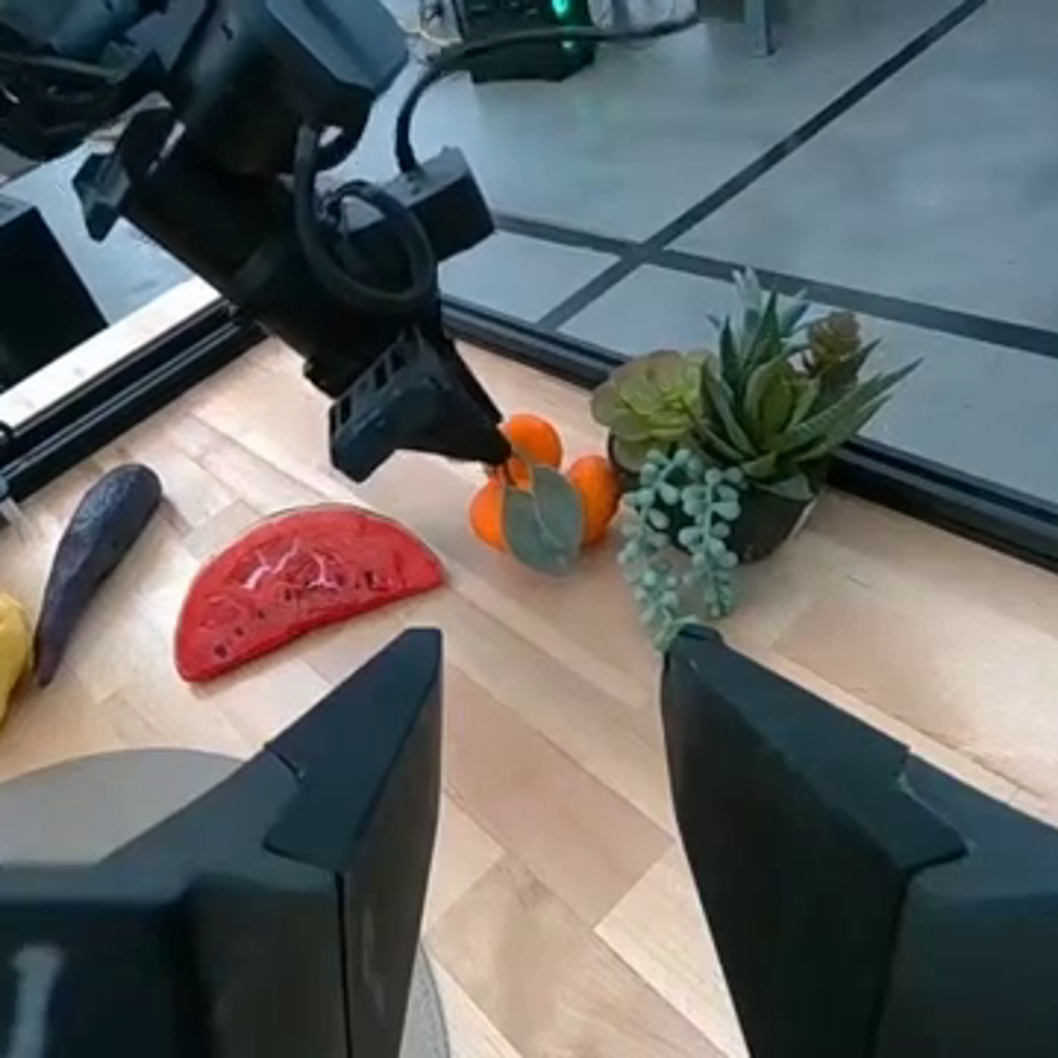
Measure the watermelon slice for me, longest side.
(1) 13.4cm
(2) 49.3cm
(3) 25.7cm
1
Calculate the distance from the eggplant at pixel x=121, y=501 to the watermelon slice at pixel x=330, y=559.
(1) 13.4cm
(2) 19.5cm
2
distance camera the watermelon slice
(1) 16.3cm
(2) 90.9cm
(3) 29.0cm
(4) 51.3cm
4
